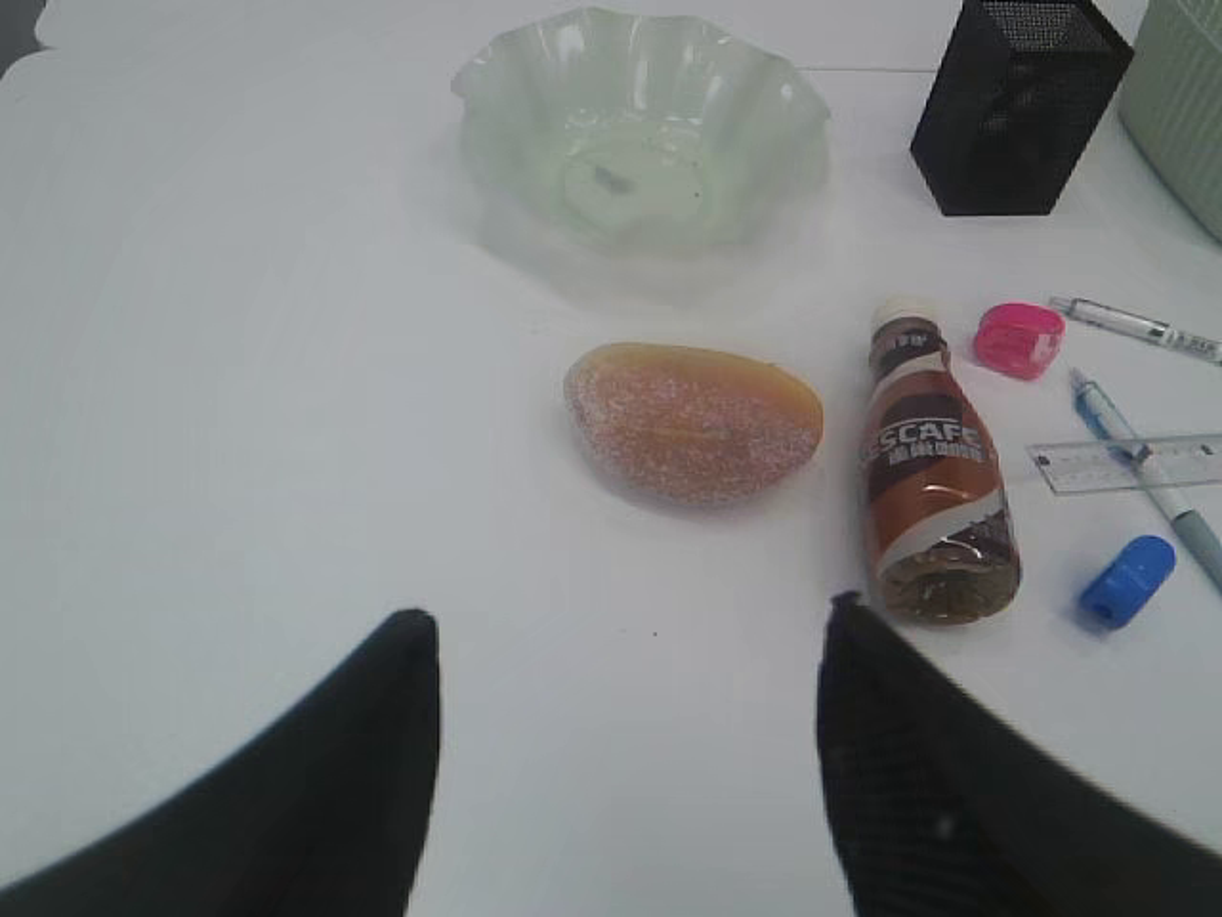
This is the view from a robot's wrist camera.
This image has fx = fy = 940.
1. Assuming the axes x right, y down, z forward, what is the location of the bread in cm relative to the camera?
(3.4, -0.3, 38.9)
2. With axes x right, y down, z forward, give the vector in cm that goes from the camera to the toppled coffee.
(12.9, 2.1, 38.2)
